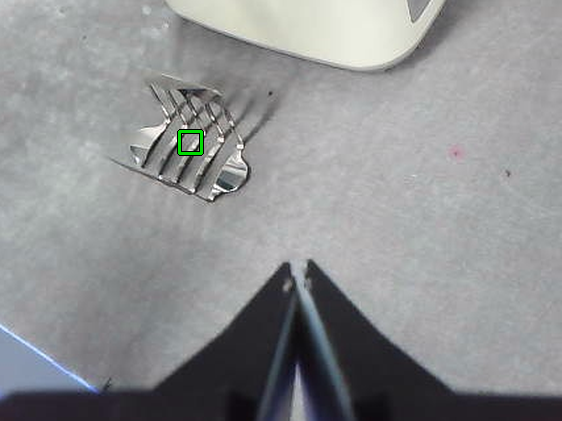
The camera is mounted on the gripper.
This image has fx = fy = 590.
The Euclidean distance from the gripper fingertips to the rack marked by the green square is 38.5 centimeters.
